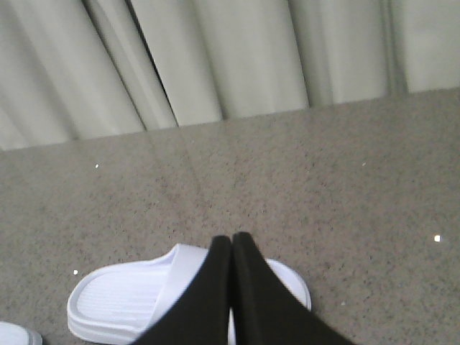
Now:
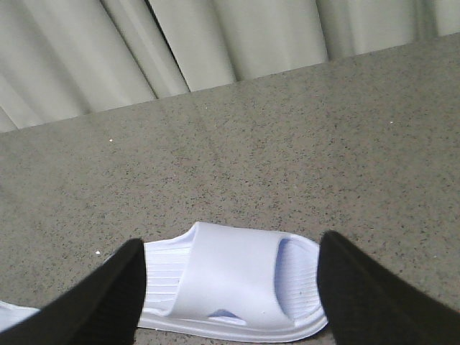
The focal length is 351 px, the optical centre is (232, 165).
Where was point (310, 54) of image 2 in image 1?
[293, 100]
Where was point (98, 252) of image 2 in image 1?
[75, 271]
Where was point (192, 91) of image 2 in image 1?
[181, 125]
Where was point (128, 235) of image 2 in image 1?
[107, 256]
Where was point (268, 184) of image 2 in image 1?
[248, 214]
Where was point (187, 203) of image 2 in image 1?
[168, 228]
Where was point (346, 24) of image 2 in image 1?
[326, 76]
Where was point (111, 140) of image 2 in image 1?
[96, 166]
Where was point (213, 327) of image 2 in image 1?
out of view
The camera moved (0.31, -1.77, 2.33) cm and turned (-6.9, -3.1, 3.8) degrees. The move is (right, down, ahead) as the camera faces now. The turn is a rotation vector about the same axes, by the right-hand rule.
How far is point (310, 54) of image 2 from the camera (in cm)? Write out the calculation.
Match in image 1: (293, 100)
Lens distortion: small
With the camera's turn undone = (293, 100) rotated by (6.9, 3.1, -3.8) degrees = (309, 49)
Disparity in y = 49 - 54 = -5 px, too small to triangulate
Estimated depth: about 61.1 cm
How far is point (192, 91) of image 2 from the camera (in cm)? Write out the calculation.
Match in image 1: (181, 125)
Lens distortion: small
With the camera's turn undone = (181, 125) rotated by (6.9, 3.1, -3.8) degrees = (195, 85)
Disparity in y = 85 - 91 = -6 px, too small to triangulate
Estimated depth: about 69.2 cm
